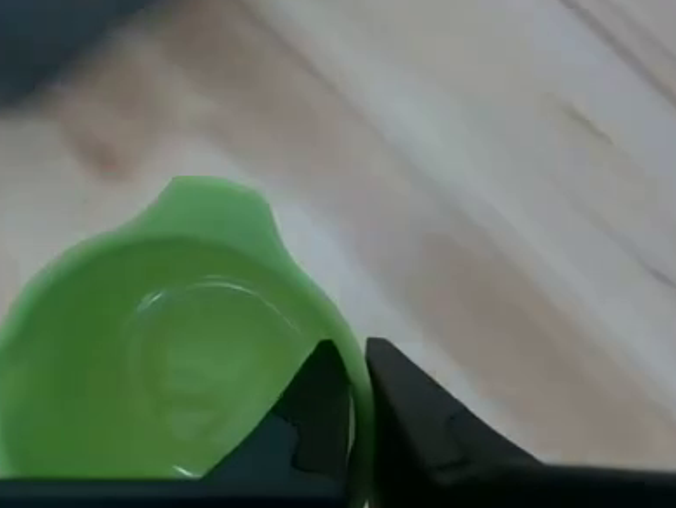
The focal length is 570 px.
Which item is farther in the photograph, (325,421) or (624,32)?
(624,32)

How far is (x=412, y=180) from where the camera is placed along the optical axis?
18.5cm

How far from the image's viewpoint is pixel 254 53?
19.3cm

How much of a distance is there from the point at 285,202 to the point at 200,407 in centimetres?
7.9

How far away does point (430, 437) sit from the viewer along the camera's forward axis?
68 mm

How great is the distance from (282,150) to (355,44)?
44 millimetres

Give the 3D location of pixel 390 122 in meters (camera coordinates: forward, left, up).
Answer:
(0.189, -0.017, 0.043)

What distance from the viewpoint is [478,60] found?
19.3cm

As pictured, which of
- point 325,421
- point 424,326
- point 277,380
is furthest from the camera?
point 424,326

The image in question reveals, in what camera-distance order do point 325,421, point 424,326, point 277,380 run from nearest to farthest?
point 325,421
point 277,380
point 424,326

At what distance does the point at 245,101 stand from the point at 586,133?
111mm

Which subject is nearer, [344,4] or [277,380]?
[277,380]

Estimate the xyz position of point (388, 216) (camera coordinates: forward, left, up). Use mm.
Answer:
(183, -16, 12)

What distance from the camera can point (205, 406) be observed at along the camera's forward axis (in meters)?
0.126

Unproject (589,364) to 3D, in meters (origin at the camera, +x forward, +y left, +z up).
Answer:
(0.175, -0.076, -0.033)

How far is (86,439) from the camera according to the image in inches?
4.52

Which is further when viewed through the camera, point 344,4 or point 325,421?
point 344,4

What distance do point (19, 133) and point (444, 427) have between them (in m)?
0.181

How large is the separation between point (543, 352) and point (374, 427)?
0.113 m

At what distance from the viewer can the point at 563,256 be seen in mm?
181

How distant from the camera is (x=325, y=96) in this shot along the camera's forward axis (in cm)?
19.0

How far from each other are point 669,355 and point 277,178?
0.432 feet

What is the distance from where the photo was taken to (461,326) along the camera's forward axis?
177mm
